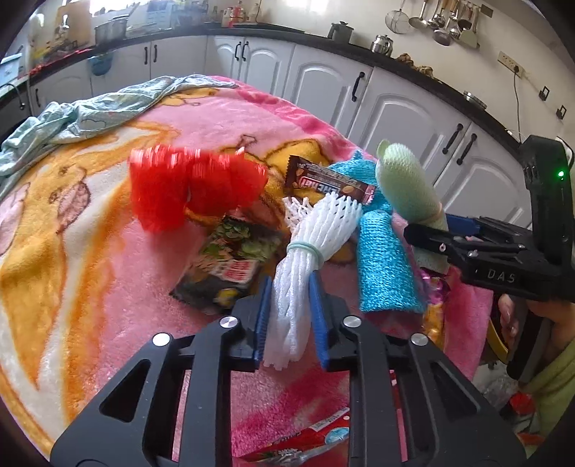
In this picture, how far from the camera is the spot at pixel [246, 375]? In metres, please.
0.106 metres
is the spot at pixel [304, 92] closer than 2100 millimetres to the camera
yes
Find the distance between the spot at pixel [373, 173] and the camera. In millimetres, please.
195 millimetres
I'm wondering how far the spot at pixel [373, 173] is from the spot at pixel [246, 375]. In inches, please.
7.7 inches
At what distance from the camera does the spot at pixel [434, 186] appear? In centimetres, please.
66.4 centimetres
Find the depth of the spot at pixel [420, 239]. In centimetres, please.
14.8 centimetres
